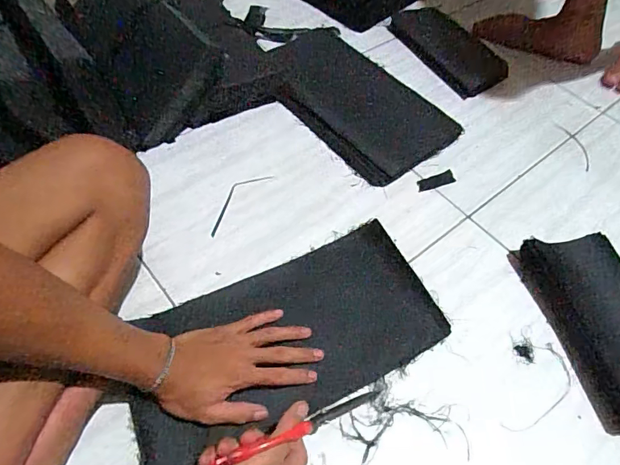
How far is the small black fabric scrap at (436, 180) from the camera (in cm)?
70.8
